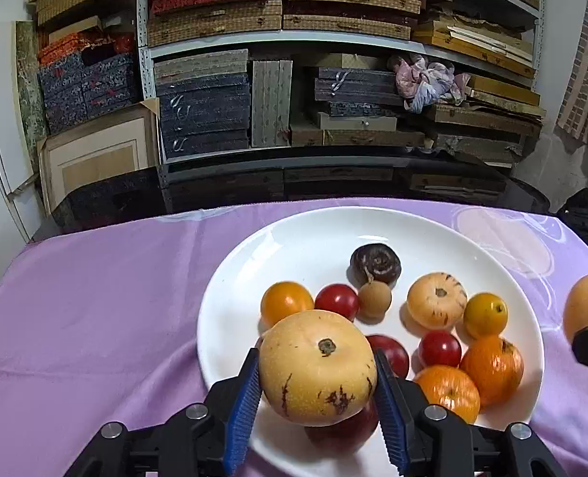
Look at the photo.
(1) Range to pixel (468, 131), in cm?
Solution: 118.8 cm, roughly.
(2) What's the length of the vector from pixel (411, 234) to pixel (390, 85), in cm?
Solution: approx 114.6 cm
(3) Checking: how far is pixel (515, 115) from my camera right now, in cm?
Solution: About 110.4 cm.
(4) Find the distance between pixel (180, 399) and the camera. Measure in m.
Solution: 0.168 m or so.
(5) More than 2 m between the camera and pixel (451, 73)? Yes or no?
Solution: no
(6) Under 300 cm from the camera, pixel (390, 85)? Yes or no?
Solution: yes
